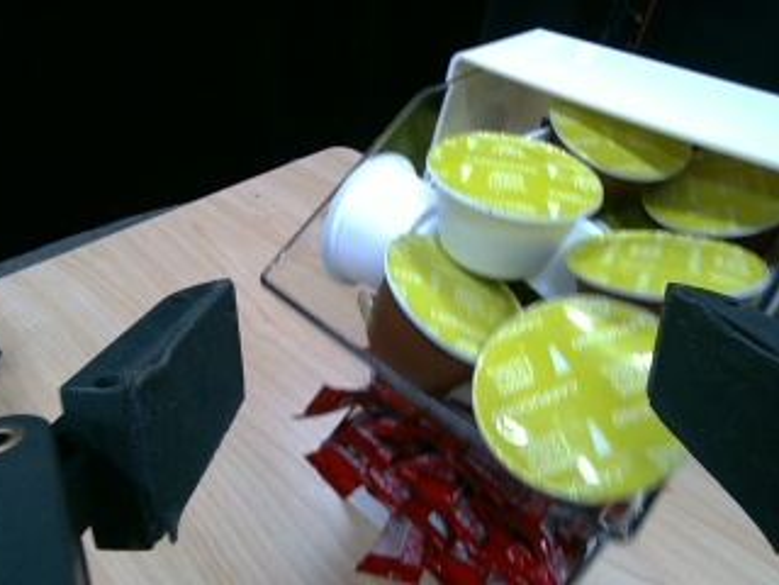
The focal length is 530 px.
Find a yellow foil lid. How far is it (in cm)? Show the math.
Location: (575, 432)
Endpoints: (552, 301), (593, 502)
Span in pixels = √((593 - 552)² + (502 - 301)²) = 205 px
Actual span ≈ 5.1 cm
Distance from the camera = focal length · actual span / span in pixels = 530 · 5.1 / 205 = 13.2 cm
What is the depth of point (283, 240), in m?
0.516
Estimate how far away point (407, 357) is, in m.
0.150
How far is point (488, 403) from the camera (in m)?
0.132
